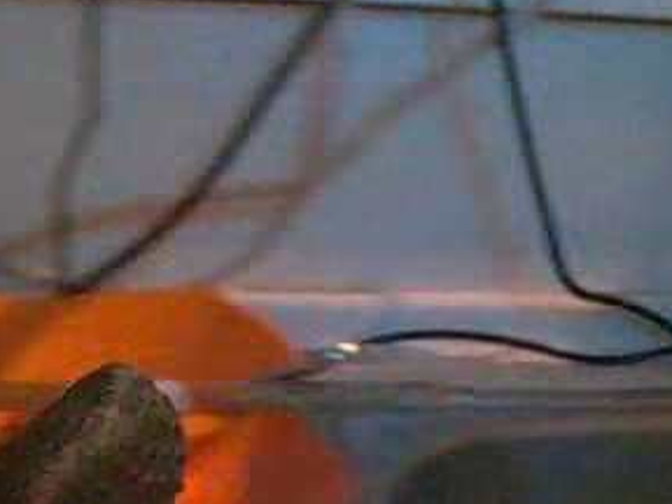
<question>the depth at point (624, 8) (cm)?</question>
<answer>roughly 51.1cm</answer>
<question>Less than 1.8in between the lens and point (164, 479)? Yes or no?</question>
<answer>no</answer>
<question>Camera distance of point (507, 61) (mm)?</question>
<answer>roughly 513mm</answer>
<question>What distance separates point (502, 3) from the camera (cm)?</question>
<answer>roughly 50.4cm</answer>
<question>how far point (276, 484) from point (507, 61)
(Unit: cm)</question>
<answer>roughly 26.1cm</answer>
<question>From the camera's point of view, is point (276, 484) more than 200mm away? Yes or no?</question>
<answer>yes</answer>
